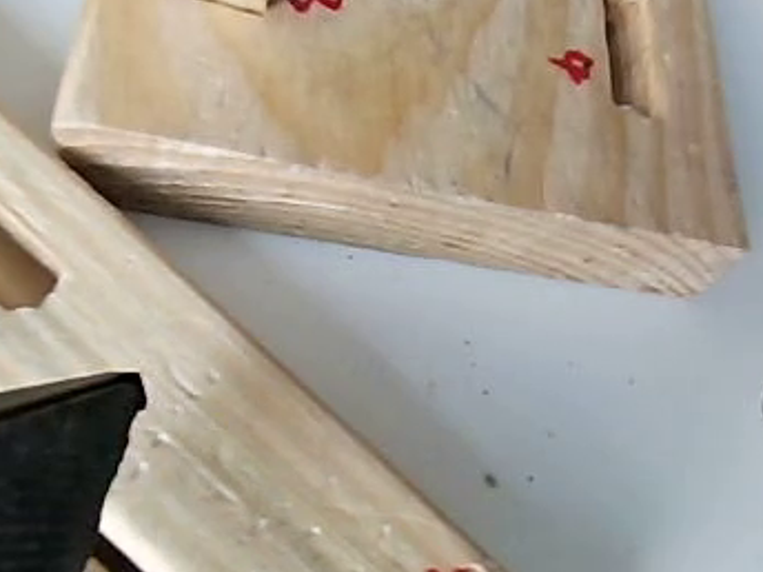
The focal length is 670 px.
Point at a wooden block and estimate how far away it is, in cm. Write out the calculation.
Location: (482, 83)
Opposite edges: (72, 60), (715, 60)
Size in the image = 715 - 72 = 643 px
Actual size: about 14.9 cm
Depth = focal length * actual size / size in the image = 670 * 14.9 / 643 = 15.5 cm
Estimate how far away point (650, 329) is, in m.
0.168
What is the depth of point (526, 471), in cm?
14.4
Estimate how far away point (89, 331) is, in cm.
11.4
